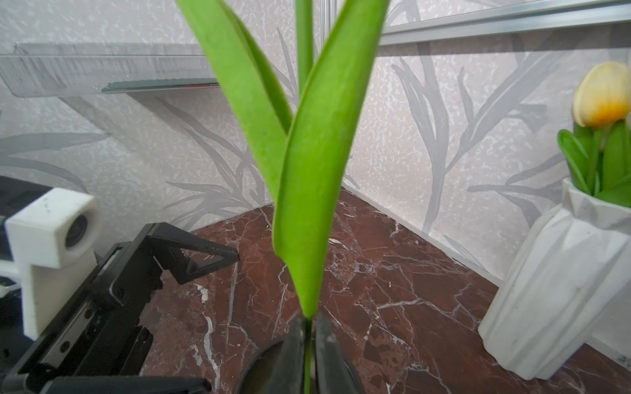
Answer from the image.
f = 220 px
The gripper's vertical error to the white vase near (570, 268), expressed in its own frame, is 2.6 in down.
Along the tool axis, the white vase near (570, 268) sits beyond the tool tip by 3.9 in.
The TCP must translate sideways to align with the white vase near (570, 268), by 10.2 in to the right.
